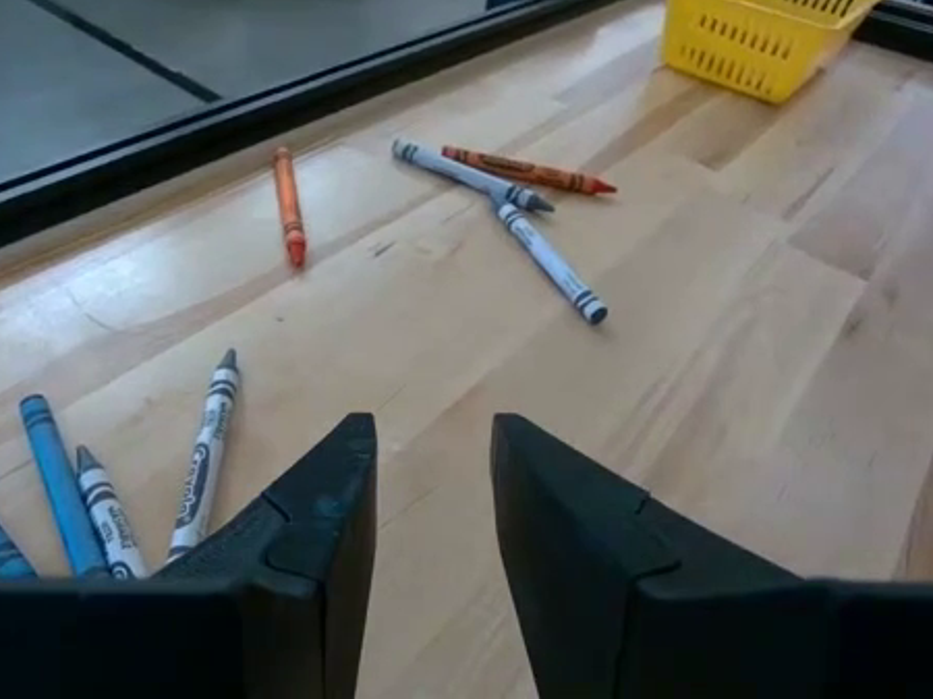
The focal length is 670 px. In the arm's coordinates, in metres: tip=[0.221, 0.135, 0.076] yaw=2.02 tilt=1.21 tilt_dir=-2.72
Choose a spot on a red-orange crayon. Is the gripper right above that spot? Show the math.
Red-orange crayon: pixel (533, 173)
Going straight down, the gripper lands at: (395, 678)
Error right in the picture: about 0.073 m
Error up in the picture: about 0.247 m
Picture right, in the arm's axes = (cos(yaw), sin(yaw)) = (cos(2.02), sin(2.02)) = (-0.434, 0.901)
Picture up, in the arm's axes = (-sin(yaw), cos(yaw)) = (-0.901, -0.434)
Move = error right * picture right + error up * picture up = 0.073 * (-0.434, 0.901) + 0.247 * (-0.901, -0.434) = (-0.254, -0.041) m
New position = tip + move = (0.221, 0.135) + (-0.254, -0.041) = (-0.033, 0.094) m
Distance to move = sqrt((-0.254)^2 + (-0.041)^2) = 0.257 m
Lined up (within 0.02 m)? 0.257 >= 0.02, so no
